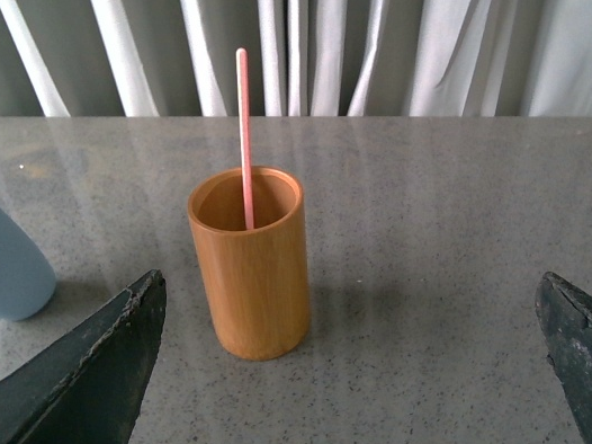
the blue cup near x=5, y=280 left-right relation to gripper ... Left.
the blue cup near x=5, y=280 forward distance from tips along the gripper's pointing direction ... 0.197 meters.
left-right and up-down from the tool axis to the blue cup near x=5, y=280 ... Left by 0.260 meters; down by 0.180 meters.
